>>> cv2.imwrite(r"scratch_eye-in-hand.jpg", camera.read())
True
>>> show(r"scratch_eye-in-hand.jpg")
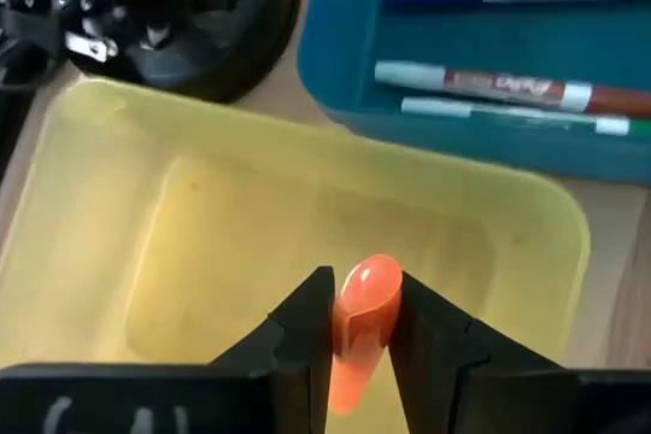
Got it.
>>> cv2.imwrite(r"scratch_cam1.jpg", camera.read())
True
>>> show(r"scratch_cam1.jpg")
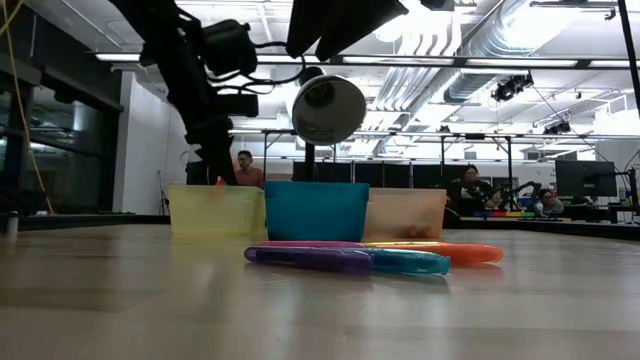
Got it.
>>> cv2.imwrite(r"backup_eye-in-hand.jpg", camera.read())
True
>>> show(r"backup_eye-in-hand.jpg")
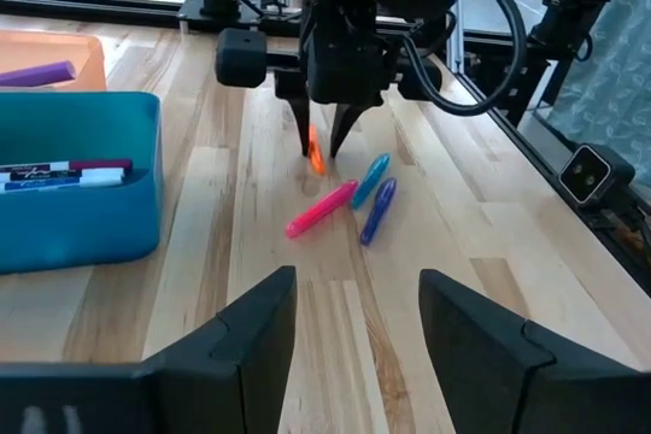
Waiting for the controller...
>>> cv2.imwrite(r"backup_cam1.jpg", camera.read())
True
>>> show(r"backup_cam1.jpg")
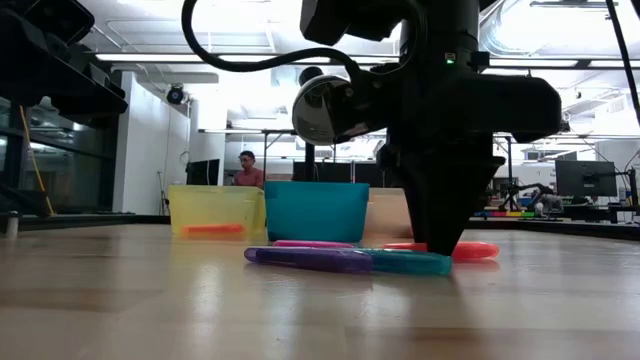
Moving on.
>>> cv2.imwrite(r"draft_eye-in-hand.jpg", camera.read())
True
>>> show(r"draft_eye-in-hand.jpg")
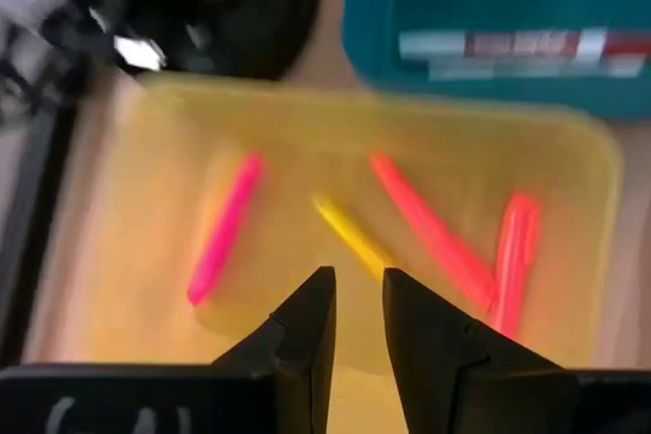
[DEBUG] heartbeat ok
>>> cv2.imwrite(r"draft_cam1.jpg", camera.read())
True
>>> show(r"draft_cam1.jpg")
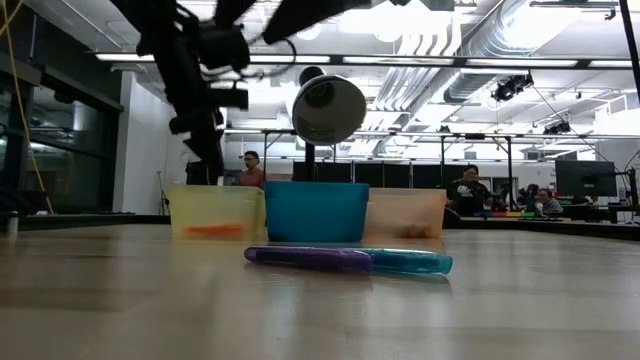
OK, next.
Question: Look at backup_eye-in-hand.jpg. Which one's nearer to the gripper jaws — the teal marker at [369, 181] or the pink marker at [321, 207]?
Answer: the pink marker

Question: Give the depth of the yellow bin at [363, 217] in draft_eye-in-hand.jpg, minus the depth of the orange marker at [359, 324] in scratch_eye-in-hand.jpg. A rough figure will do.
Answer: 12 cm

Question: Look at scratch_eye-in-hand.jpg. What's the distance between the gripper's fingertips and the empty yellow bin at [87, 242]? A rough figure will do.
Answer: 14 cm

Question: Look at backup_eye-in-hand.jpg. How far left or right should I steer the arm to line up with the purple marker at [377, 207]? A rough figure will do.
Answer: right 3 cm

